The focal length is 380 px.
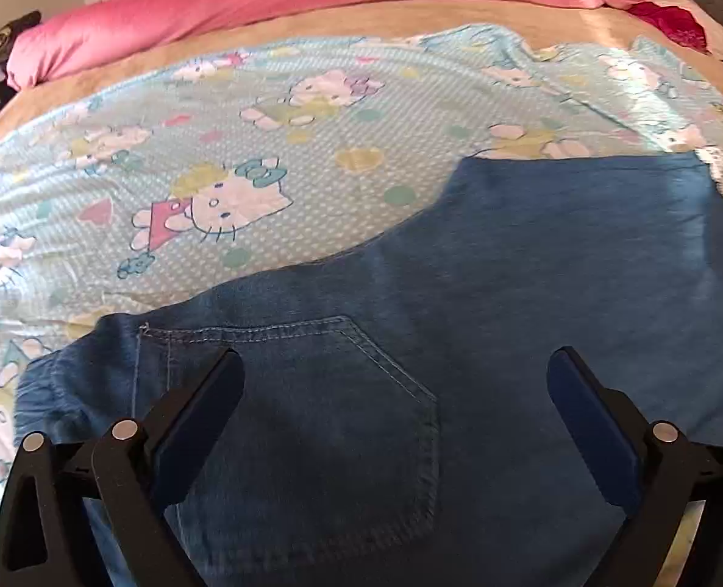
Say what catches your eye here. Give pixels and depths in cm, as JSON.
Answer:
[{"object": "pale blue cartoon-cat sheet", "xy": [272, 154], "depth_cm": 26.6}, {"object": "pants", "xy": [516, 301], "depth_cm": 16.9}]

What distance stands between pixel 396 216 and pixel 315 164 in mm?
78

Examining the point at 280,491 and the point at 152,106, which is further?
the point at 152,106

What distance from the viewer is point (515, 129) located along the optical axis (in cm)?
26.6

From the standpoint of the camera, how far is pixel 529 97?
304 mm

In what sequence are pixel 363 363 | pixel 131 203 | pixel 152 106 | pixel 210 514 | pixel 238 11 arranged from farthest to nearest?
pixel 238 11, pixel 152 106, pixel 131 203, pixel 363 363, pixel 210 514

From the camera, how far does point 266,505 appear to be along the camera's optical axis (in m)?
0.117

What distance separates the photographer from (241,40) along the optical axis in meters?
0.441

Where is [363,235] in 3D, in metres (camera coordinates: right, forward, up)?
(0.001, 0.215, 0.034)

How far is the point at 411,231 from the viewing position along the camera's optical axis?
0.642 feet

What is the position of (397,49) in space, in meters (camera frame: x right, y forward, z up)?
(0.036, 0.360, 0.276)

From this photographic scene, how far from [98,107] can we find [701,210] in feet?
2.155

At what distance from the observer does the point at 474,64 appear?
1.139 feet

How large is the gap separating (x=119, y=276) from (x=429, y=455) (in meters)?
0.210

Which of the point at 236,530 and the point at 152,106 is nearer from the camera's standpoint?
the point at 236,530

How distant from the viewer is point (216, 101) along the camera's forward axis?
0.324 meters

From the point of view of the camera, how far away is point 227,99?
325mm

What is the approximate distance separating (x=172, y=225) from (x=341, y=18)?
1.507ft
